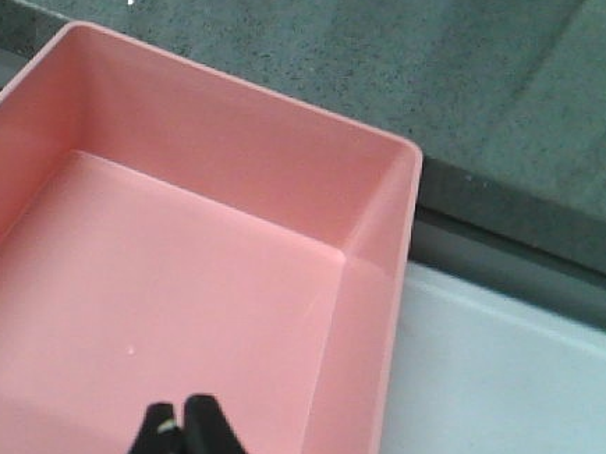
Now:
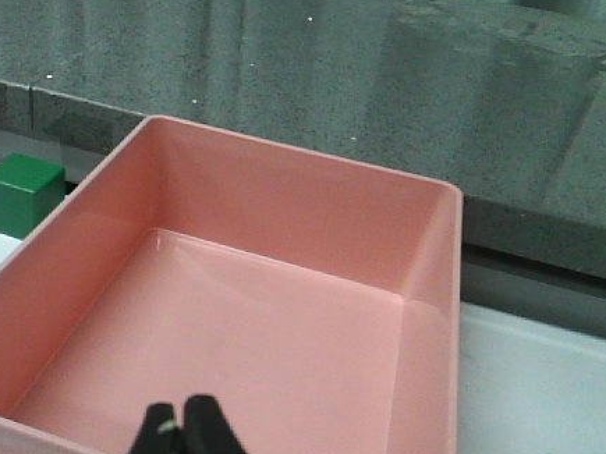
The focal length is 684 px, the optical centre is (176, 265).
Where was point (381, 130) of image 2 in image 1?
[345, 55]
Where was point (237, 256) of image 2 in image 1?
[169, 193]
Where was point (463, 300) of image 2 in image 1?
[408, 260]
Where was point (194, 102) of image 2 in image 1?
[130, 3]
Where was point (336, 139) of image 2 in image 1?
[291, 70]
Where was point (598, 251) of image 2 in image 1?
[559, 226]
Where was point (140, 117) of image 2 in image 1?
[60, 21]
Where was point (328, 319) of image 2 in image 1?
[260, 278]
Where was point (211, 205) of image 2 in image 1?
[142, 133]
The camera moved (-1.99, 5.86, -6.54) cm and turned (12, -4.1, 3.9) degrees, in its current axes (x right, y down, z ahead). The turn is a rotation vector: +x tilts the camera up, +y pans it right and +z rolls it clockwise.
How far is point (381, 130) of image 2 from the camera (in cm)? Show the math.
In image 1: (345, 55)
Lens distortion: small
Without the rotation = (345, 55) rotated by (-12, 4.1, -3.9) degrees = (380, 190)
Disparity in y = 190 − 130 = 60 px
Pixels from centre = 190 − 265 = -75 px
Depth = (focal length × move down − pixels from centre × move ahead) / disparity = (684 × 5.86 − (-75) × (-6.54)) / 60 = (4008.24 − 490.5) / 60 = 3517.74 / 60 = 58.6 cm
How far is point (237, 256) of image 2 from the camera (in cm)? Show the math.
In image 1: (169, 193)
Lens distortion: small
Without the rotation = (169, 193) rotated by (-12, 4.1, -3.9) degrees = (218, 336)
Disparity in y = 336 − 256 = 80 px
Pixels from centre = 336 − 265 = 71 px
Depth = (focal length × move down − pixels from centre × move ahead) / disparity = (684 × 5.86 − 71 × (-6.54)) / 80 = (4008.24 − (-464.34)) / 80 = 4472.58 / 80 = 55.9 cm
